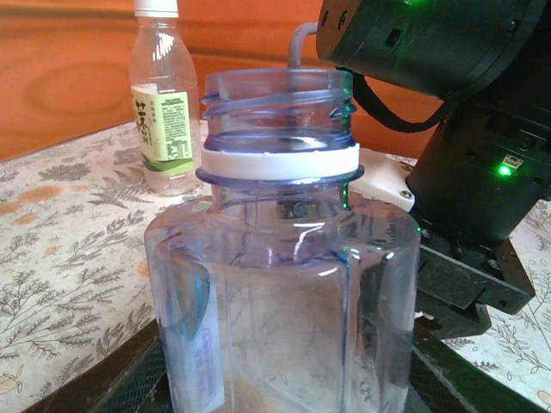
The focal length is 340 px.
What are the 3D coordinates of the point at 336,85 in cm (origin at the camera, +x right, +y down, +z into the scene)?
(1.2, -2.5, 6.9)

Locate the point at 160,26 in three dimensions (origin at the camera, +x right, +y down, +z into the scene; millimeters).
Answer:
(-111, -172, 319)

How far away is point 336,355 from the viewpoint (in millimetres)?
64

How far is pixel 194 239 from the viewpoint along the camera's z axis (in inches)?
2.75

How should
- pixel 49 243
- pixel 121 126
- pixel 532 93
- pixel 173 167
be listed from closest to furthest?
1. pixel 532 93
2. pixel 49 243
3. pixel 173 167
4. pixel 121 126

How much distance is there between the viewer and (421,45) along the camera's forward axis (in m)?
0.109

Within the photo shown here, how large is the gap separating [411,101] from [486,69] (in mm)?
473

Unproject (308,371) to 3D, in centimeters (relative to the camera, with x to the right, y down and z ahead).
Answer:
(0.6, 3.2, 6.4)

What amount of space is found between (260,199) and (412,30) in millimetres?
79

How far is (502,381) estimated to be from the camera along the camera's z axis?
8.17 inches

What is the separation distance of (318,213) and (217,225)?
2.2 centimetres

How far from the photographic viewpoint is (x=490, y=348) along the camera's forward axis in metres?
0.229

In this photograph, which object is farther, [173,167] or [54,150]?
[54,150]

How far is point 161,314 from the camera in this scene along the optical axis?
0.069 m

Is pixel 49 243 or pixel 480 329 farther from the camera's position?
pixel 49 243

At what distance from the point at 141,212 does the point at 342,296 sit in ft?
1.099

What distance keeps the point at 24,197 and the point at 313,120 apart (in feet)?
1.376

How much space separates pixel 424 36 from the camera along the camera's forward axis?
10.7 cm

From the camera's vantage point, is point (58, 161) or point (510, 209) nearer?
point (510, 209)

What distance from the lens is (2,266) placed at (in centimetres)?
27.4

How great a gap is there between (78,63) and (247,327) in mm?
655

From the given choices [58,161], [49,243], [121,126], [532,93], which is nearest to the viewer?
[532,93]

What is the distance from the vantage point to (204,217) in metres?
0.078
